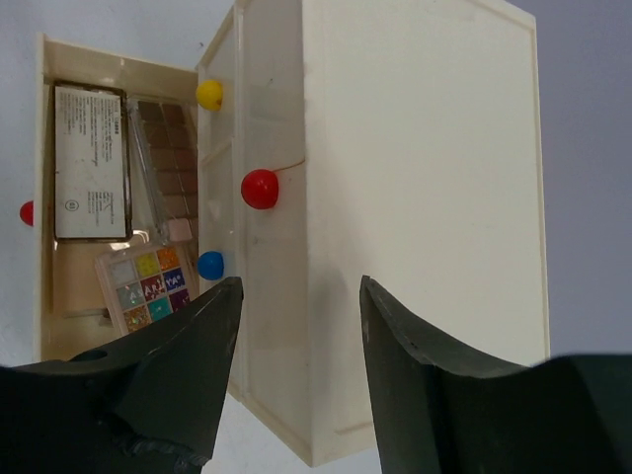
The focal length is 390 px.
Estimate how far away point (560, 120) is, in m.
0.478
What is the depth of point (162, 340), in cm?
8.4
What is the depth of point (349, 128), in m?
0.161
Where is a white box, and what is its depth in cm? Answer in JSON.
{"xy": [405, 103], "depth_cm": 17.9}
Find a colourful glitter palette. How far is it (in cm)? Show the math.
Pixel: (148, 280)
Endpoints: (105, 298), (189, 265)
Span in pixels = sqrt((189 - 105)^2 + (298 - 265)^2) = 90 px
Real span ≈ 6.8 cm
Depth = focal length * real span / span in pixels = 390 * 6.8 / 90 = 29.5 cm
